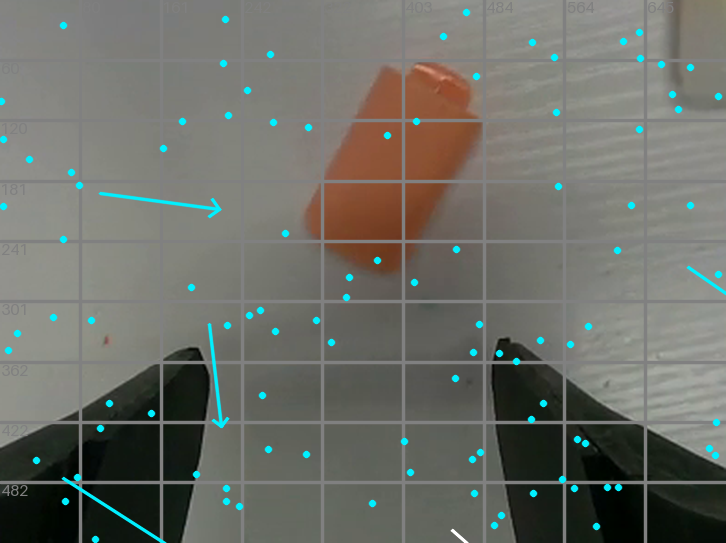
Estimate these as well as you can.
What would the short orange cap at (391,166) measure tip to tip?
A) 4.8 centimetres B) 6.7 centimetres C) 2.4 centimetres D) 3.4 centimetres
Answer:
A
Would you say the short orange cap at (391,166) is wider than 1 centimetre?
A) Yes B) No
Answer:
A
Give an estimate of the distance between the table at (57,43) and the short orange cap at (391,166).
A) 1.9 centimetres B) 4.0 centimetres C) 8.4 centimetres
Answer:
C
